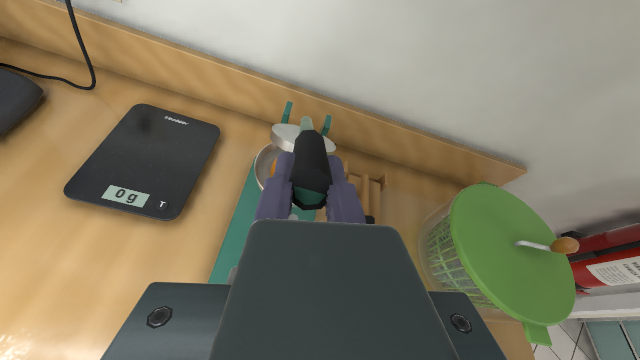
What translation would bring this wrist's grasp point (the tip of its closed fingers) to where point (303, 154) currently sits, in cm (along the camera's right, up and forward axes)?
(-0.3, 0.5, -2.0)

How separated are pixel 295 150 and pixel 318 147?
18 millimetres

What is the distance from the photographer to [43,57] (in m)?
0.496

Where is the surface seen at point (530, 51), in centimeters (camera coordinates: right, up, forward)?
(34.1, 20.8, 39.9)

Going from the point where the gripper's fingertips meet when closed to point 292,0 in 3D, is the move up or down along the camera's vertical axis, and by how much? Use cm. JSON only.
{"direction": "up", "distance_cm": 27.1}

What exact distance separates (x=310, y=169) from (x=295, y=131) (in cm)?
19.7

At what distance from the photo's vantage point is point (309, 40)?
0.434 meters

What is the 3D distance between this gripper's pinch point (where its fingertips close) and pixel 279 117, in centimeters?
42.9

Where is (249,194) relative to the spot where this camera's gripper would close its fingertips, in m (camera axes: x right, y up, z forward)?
(-0.125, -0.038, 0.295)

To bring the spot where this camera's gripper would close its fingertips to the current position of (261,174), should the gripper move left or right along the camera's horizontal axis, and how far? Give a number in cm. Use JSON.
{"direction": "left", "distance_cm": 7.4}

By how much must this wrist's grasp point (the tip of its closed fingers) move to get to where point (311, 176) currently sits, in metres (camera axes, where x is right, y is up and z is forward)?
(0.003, -0.009, -0.041)

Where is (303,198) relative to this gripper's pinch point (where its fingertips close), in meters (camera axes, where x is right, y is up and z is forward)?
(-0.002, -0.020, -0.036)

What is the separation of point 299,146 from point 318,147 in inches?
0.55

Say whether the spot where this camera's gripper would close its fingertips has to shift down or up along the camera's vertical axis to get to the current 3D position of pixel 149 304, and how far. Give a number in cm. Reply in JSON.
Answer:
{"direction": "down", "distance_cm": 3.8}

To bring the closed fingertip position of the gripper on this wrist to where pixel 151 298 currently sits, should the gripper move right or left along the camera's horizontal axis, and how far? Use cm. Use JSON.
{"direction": "left", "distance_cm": 3.0}

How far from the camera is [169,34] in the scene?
1.512ft

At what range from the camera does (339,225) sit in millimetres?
50

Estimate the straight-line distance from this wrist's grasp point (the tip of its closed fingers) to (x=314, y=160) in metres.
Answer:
0.031

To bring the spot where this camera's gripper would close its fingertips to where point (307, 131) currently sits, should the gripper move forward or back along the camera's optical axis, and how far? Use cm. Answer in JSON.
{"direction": "forward", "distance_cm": 3.5}

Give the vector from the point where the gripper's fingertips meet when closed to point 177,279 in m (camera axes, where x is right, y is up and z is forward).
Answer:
(-0.210, -0.162, 0.206)
